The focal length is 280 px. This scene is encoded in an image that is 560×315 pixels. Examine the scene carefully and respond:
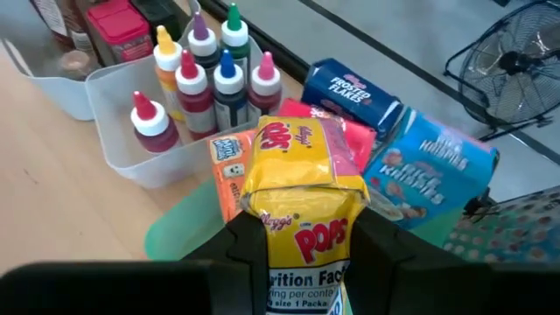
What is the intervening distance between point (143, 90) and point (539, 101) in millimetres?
1483

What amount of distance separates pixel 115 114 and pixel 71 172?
0.264ft

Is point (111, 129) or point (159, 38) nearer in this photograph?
point (159, 38)

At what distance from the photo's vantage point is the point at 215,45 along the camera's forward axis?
0.969ft

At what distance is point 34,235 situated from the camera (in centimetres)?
27.4

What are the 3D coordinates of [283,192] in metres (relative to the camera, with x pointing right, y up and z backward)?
(0.001, -0.010, -0.081)

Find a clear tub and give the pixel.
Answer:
(122, 143)

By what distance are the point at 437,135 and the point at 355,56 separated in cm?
159.8

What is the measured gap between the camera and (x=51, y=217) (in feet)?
0.928

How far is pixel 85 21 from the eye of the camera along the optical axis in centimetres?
31.5

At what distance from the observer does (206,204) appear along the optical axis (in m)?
0.300

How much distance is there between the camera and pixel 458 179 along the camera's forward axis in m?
0.209

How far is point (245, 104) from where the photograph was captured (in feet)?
0.968

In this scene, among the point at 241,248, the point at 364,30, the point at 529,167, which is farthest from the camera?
the point at 364,30

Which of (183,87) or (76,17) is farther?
(76,17)

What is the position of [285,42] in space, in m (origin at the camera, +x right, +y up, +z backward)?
(0.041, 0.668, -1.668)

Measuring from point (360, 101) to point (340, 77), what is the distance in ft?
0.084

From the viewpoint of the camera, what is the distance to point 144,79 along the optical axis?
0.328 m
